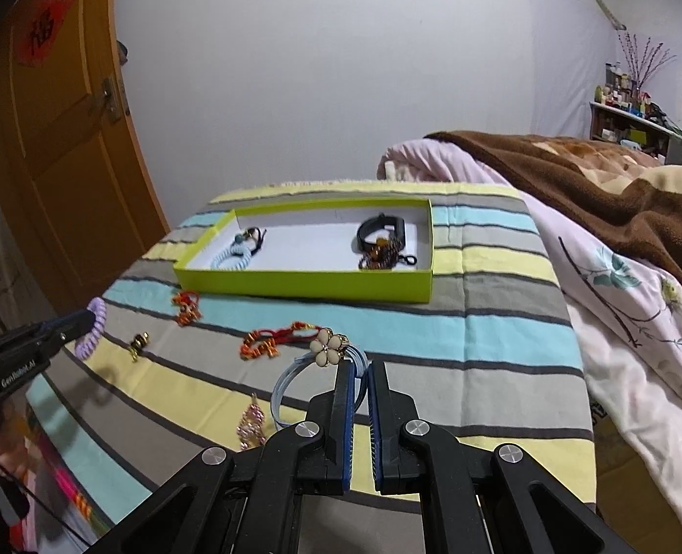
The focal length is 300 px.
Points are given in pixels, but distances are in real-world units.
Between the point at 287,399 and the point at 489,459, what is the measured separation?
6.35 inches

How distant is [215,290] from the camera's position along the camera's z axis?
0.994 feet

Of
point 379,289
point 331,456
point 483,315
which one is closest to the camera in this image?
point 331,456

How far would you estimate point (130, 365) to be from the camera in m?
0.24

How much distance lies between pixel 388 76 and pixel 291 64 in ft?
1.47

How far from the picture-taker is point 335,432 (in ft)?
0.24

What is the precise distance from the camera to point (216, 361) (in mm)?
233

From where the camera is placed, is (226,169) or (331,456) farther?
(226,169)

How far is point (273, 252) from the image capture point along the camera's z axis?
0.35 meters

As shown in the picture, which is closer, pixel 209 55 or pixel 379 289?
pixel 379 289

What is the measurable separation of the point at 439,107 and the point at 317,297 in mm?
1430

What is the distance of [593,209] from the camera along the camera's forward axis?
431 millimetres

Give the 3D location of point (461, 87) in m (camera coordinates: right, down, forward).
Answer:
(0.598, -0.988, 1.227)

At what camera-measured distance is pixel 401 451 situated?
2.58 inches

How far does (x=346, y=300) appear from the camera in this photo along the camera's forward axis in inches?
10.55

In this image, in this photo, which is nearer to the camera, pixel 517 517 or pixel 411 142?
pixel 517 517

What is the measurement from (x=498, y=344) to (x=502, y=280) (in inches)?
2.99

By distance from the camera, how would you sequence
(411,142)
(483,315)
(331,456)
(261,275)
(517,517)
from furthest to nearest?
(411,142), (261,275), (483,315), (331,456), (517,517)

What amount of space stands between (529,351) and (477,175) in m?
0.45

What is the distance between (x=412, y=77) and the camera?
117.7cm

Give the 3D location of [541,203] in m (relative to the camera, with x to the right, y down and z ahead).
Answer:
(0.352, -0.137, 0.436)

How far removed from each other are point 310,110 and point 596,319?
1307 mm

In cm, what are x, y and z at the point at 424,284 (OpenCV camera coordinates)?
(6.8, 0.6, 23.8)
